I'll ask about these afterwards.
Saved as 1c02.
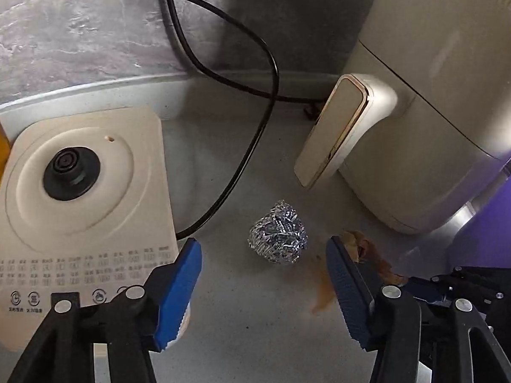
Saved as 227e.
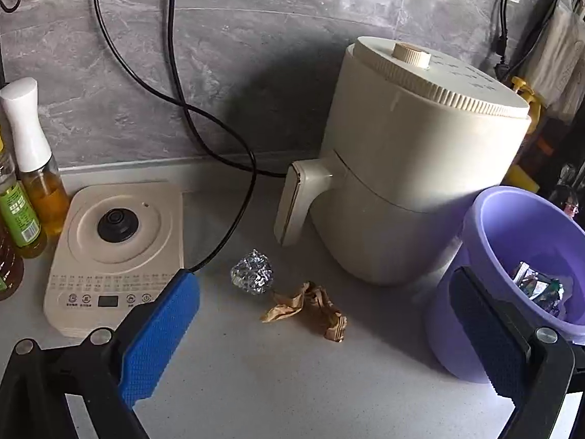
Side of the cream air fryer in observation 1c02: right.
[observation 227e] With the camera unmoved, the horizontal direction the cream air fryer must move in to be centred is left.
